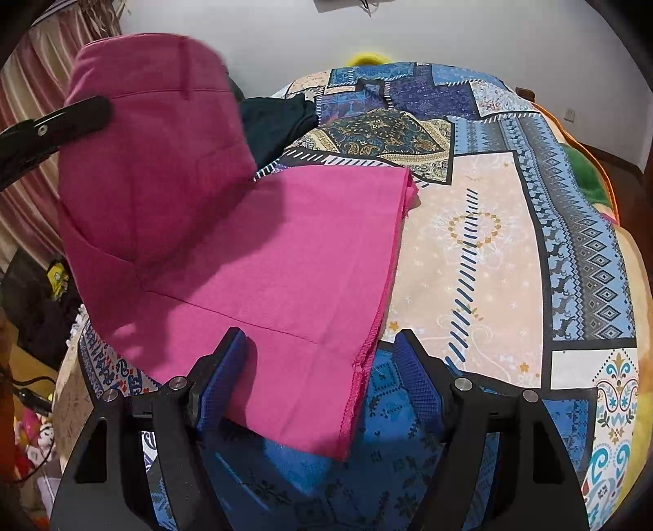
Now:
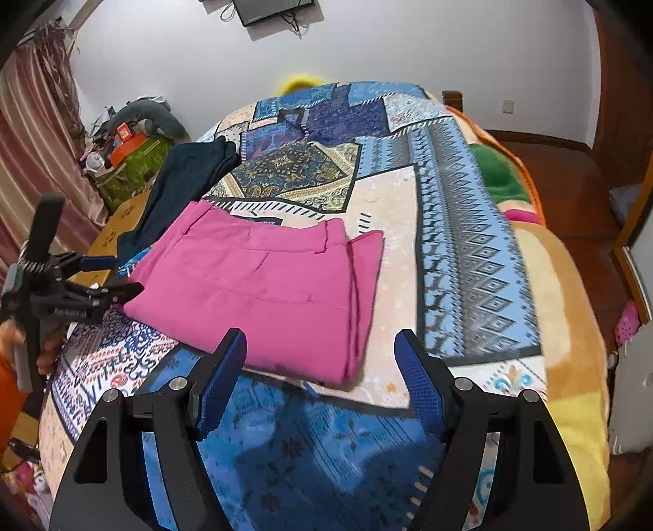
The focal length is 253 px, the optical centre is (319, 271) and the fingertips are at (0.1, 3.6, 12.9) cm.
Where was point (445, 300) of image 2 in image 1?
[568, 284]
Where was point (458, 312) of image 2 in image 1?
[579, 297]
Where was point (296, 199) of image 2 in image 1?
[399, 162]
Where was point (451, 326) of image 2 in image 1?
[574, 310]
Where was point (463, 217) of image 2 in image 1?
[569, 210]
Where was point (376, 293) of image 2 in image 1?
[502, 269]
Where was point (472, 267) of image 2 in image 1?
[587, 257]
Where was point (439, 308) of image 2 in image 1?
[563, 291]
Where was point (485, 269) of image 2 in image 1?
[597, 261]
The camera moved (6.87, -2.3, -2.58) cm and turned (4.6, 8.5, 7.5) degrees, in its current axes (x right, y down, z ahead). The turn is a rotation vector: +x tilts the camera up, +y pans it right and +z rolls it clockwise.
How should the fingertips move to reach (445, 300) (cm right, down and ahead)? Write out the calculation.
Same point in image 1: (568, 284)
Lens distortion: too large to triangulate
Depth by eye ≈ 16.1 cm
Right of the camera ≈ 8.9 cm
Down from the camera ≈ 2.1 cm
Offset = (right, down, depth) - fingertips = (8.9, 2.1, 16.1) - (0.1, 3.6, 12.9) = (8.8, -1.5, 3.2) cm
Would the fingertips close on that exact spot? no
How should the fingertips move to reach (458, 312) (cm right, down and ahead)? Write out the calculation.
Same point in image 1: (579, 297)
Lens distortion: too large to triangulate
Depth by eye ≈ 15.1 cm
Right of the camera ≈ 9.4 cm
Down from the camera ≈ 2.8 cm
Offset = (right, down, depth) - fingertips = (9.4, 2.8, 15.1) - (0.1, 3.6, 12.9) = (9.3, -0.8, 2.2) cm
Would the fingertips close on that exact spot? no
